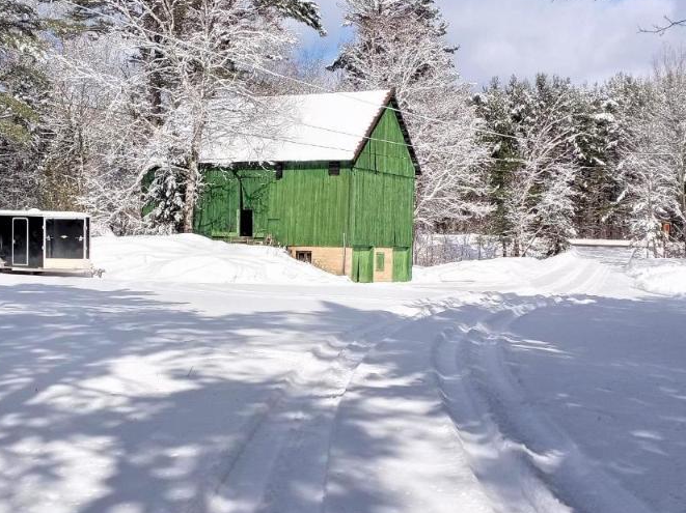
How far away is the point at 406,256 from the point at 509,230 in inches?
750

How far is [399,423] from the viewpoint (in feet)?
18.5

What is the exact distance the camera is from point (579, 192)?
194 ft

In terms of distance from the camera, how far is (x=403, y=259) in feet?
105

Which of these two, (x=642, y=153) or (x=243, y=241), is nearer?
(x=243, y=241)

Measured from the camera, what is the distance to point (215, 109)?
26175 millimetres

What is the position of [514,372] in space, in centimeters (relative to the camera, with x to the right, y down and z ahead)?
(186, 127, 826)

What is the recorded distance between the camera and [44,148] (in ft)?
115

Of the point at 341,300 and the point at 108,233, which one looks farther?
the point at 108,233

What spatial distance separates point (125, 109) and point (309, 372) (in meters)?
21.8

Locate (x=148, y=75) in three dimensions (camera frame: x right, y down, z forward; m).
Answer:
(-7.18, -6.72, 26.40)

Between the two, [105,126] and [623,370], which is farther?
[105,126]

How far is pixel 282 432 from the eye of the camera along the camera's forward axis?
17.1 ft

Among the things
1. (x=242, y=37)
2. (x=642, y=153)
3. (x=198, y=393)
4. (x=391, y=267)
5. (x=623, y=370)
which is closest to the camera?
(x=198, y=393)

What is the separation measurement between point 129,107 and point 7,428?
23410 millimetres

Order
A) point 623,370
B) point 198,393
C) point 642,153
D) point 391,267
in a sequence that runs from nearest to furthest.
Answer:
point 198,393 → point 623,370 → point 391,267 → point 642,153

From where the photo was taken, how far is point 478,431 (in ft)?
18.4

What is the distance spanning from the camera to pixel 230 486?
4.11 meters

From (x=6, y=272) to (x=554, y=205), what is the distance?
1426 inches

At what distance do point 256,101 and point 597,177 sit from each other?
4760 centimetres

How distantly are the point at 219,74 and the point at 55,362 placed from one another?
21013mm

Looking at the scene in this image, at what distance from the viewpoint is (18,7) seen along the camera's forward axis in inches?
1136

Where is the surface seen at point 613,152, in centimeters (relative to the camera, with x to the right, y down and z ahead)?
(2287, -889, 6444)
